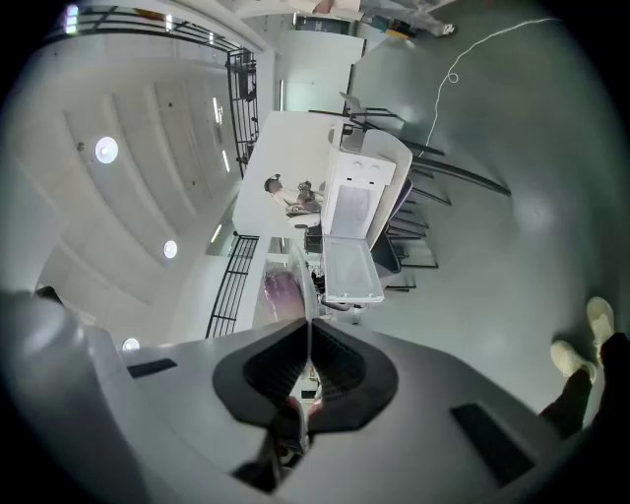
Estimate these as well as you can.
### Is point (344, 260) located more distant from the camera compared to point (413, 245)? (yes/no)
no

### Is point (280, 259) located more distant from the camera compared to point (434, 169)? (yes/no)
yes

### Is point (266, 154) located more distant from the camera compared to point (400, 247)? (yes/no)
yes

### Checking: how far is point (413, 245) from point (434, 169)?
~1.03 m

### distance from camera to point (273, 263)?
~4.93 m

### I'd like to know the distance between point (400, 247) and point (266, 154).
~3.26 m

